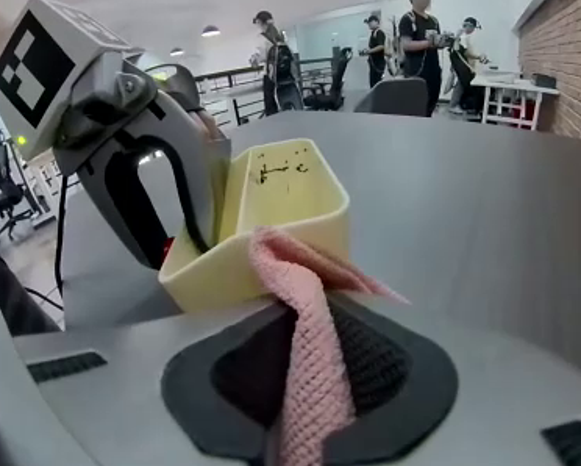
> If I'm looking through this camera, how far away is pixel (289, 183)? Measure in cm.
18.9 centimeters
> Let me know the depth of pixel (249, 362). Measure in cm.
8.2 centimeters
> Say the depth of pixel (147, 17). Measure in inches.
125.2 inches
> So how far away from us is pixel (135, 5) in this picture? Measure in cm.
287.7 centimeters
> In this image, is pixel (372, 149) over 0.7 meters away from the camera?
nope
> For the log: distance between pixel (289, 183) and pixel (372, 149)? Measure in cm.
30.6 centimeters
